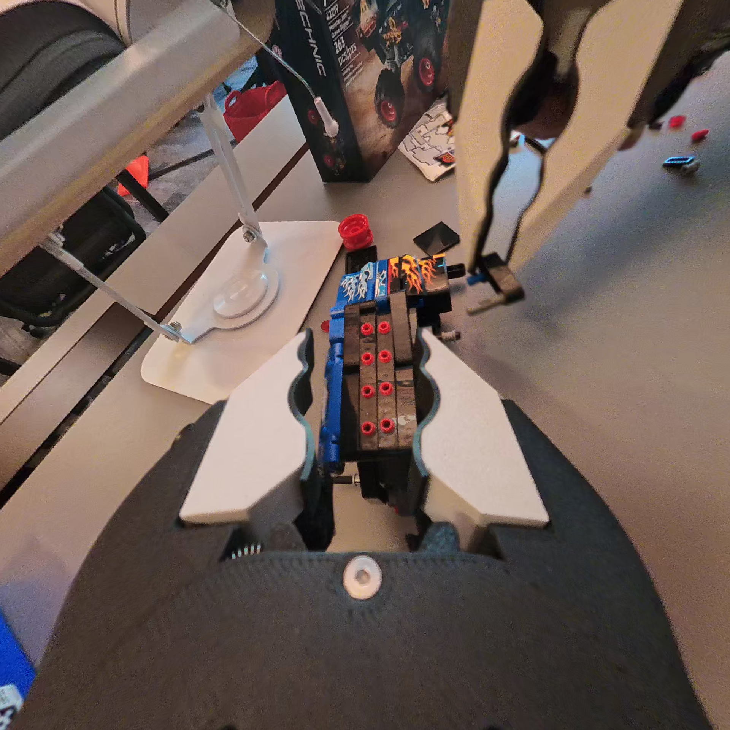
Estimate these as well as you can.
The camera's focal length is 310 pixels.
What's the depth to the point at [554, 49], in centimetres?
Maybe 13.2 centimetres.
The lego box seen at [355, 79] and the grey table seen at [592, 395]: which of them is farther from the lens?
That would be the lego box.
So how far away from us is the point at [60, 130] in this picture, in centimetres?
Close to 14.3 centimetres.
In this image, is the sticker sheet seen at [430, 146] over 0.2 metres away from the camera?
Yes.
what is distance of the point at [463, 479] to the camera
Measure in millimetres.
69 millimetres or so.
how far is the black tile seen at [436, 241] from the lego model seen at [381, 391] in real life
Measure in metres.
My estimate is 0.204 metres.
